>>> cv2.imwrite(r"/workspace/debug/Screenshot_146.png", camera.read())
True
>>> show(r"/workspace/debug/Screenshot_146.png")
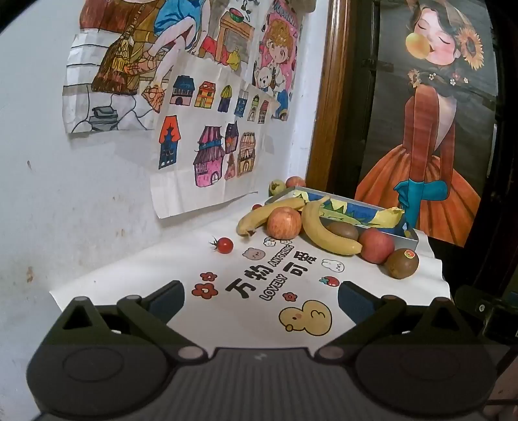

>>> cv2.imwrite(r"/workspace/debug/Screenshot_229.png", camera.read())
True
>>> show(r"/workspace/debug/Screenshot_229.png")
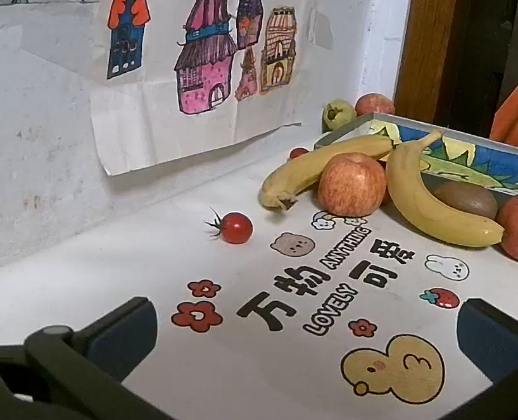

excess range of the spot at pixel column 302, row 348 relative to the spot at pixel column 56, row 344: 7.3 inches
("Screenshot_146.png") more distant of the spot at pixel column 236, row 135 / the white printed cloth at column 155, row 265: the spot at pixel column 236, row 135
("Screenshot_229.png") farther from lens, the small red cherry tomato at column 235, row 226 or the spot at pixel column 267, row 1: the spot at pixel column 267, row 1
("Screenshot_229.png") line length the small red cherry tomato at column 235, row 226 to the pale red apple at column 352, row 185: 4.8 inches
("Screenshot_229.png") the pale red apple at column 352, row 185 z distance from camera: 16.8 inches
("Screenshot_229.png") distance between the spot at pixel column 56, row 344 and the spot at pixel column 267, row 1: 18.7 inches
